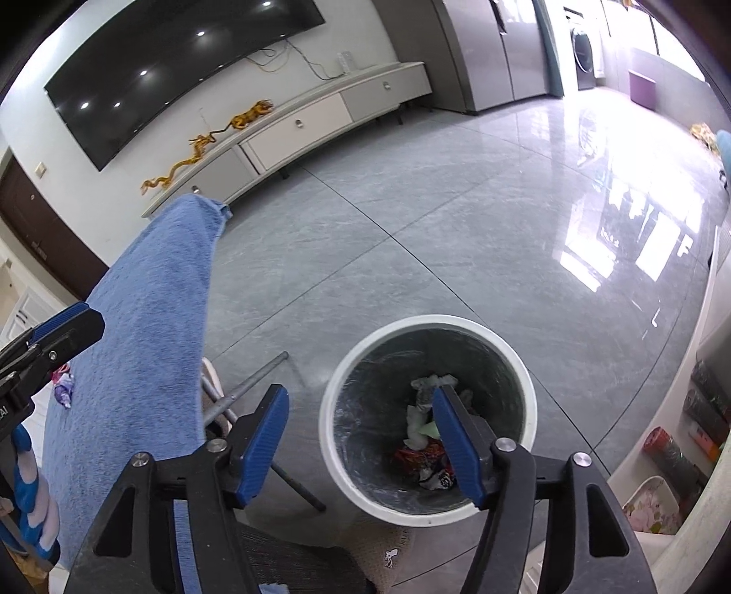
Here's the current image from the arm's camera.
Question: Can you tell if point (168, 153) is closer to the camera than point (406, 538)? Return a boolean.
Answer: false

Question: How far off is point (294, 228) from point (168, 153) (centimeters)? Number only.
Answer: 102.0

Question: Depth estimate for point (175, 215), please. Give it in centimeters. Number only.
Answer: 35.1

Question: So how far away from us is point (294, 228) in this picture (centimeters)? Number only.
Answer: 108.9

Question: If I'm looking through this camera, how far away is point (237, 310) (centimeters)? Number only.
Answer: 92.9

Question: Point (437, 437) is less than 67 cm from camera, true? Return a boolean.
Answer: true

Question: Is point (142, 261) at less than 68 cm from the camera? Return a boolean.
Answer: true

